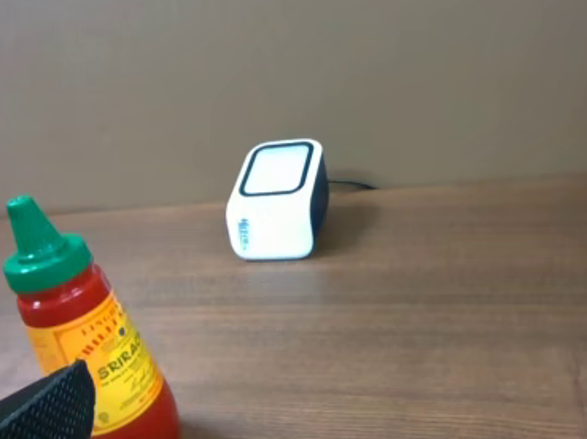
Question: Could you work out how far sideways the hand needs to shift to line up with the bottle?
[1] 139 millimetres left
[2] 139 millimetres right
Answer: 1

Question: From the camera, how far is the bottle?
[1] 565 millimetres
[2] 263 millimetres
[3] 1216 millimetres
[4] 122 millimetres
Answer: 2

